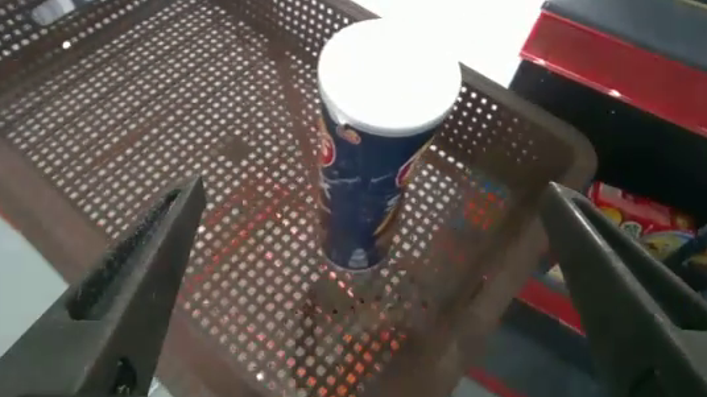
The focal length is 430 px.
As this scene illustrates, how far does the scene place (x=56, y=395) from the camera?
61mm

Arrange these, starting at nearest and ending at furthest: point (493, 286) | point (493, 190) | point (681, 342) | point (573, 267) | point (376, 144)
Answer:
point (681, 342) < point (573, 267) < point (376, 144) < point (493, 286) < point (493, 190)

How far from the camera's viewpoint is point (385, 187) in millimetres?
268

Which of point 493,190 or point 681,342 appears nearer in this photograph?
point 681,342

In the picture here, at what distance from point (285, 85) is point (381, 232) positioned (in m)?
0.22

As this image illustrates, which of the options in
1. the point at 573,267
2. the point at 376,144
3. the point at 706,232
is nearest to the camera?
the point at 573,267

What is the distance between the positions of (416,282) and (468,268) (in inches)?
1.99

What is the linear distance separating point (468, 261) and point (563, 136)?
13.7 cm

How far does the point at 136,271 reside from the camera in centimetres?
8.6

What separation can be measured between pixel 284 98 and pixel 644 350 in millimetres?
421

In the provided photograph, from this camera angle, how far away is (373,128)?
220 millimetres

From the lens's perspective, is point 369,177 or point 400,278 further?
point 400,278

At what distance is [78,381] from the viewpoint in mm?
63

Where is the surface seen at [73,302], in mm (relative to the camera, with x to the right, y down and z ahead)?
(-53, 20, 79)

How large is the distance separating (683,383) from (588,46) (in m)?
0.39

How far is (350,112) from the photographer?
221mm

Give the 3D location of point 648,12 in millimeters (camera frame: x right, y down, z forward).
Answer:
(257, -162, 396)

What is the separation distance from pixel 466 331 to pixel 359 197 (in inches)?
4.86

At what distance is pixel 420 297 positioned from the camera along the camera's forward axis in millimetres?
384

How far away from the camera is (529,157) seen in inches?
16.26

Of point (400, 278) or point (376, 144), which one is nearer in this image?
point (376, 144)

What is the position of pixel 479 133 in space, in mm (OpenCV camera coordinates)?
(122, -62, 431)

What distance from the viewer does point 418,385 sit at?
0.957 ft
